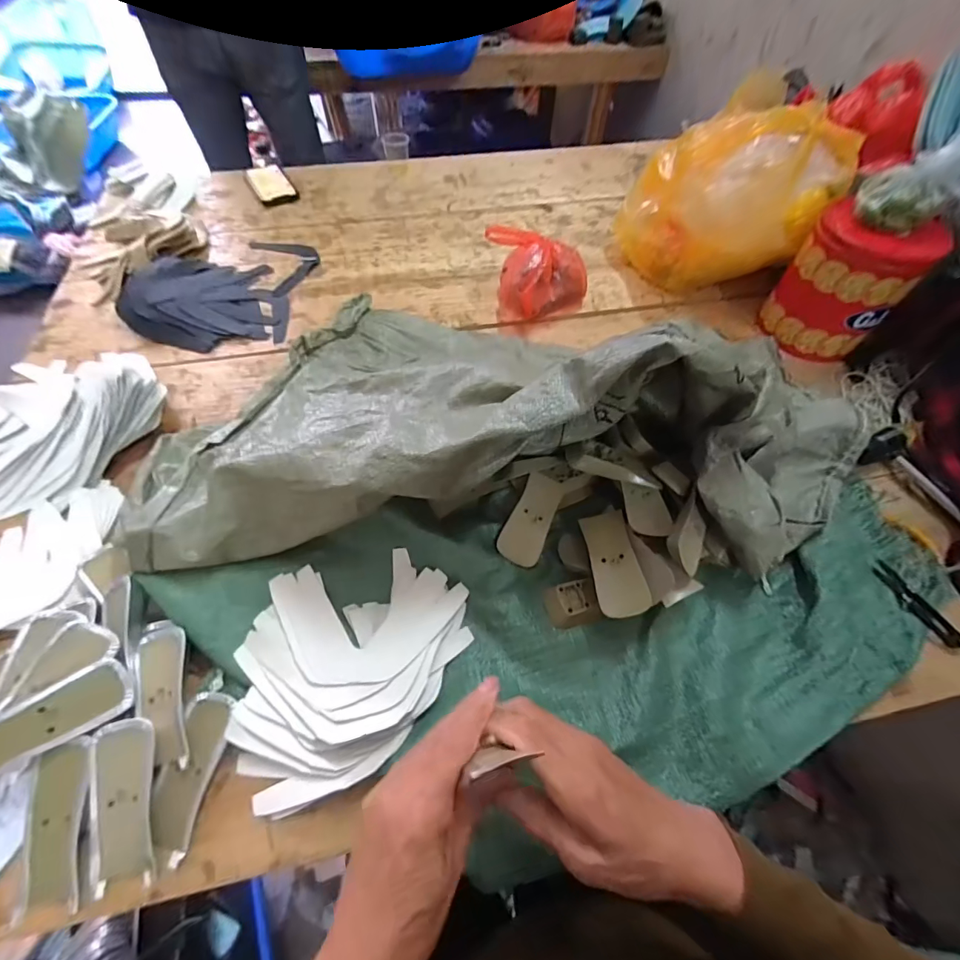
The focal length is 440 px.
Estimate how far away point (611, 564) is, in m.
0.435
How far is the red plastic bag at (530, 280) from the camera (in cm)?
70.6
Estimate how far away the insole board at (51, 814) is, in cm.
34.2
